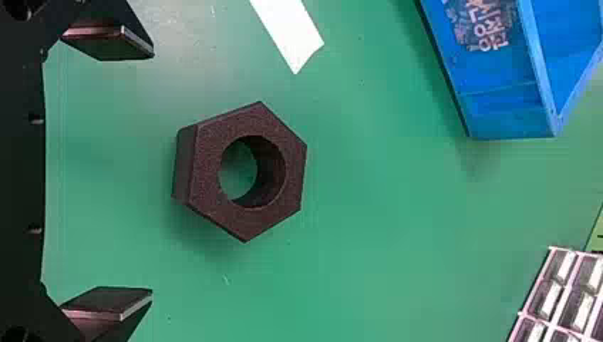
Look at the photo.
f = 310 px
the black hexagonal nut at [249, 214] span across ... 9 cm.
the black hexagonal nut at [249, 214] range from camera ... 21 cm.
